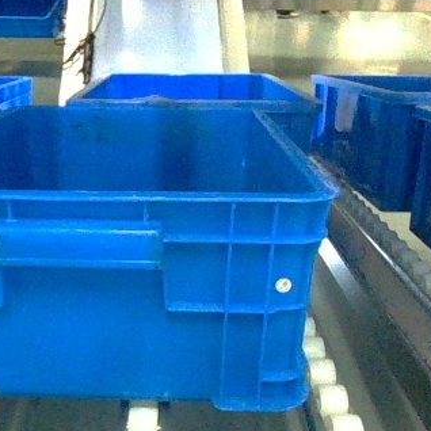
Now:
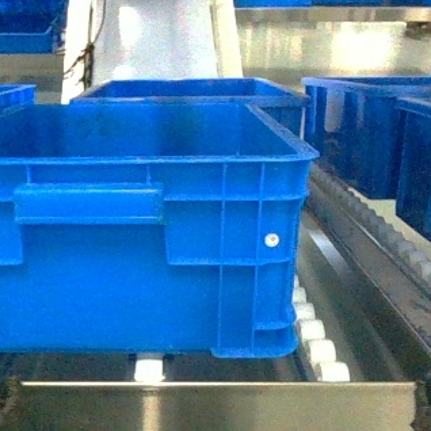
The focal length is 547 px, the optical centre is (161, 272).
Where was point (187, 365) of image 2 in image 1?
[186, 414]
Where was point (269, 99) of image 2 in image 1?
[278, 104]
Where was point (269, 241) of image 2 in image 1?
[280, 287]
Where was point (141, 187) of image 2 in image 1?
[137, 228]
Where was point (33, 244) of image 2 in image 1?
[15, 284]
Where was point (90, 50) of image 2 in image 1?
[90, 40]
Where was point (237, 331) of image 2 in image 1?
[242, 381]
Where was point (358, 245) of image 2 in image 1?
[371, 269]
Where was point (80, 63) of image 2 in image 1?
[80, 53]
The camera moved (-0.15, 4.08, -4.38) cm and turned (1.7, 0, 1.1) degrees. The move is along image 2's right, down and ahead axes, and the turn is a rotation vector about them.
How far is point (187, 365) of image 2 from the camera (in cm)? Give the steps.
Match in image 1: (186, 414)
Lens distortion: small
Corrected for the turn = (186, 414) rotated by (-1.7, 0, -1.1) degrees = (189, 431)
Disparity in y = 431 − 365 = 66 px
Pixels from centre = 431 − 272 = 159 px
Depth = (focal length × move down − pixels from centre × move ahead) / disparity = (547 × 4.08 − 159 × (-4.38)) / 66 = (2231.76 − (-696.42)) / 66 = 2928.18 / 66 = 44.4 cm
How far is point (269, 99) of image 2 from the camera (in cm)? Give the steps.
Match in image 1: (278, 104)
Lens distortion: small
Corrected for the turn = (278, 104) rotated by (-1.7, 0, -1.1) degrees = (274, 119)
Disparity in y = 119 − 99 = 20 px
Pixels from centre = 119 − 272 = -153 px
Depth = (focal length × move down − pixels from centre × move ahead) / disparity = (547 × 4.08 − (-153) × (-4.38)) / 20 = (2231.76 − 670.14) / 20 = 1561.62 / 20 = 78.1 cm
